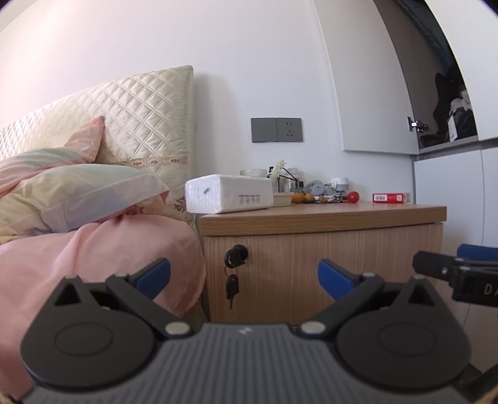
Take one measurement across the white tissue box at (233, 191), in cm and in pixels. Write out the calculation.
True size ~ 15.5 cm
Opposite edges: (185, 196), (272, 188)
Apparent size = sqrt((272 - 185)**2 + (196 - 188)**2) = 87 px
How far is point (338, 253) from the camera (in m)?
0.29
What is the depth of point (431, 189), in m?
0.62
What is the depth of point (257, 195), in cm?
38.9
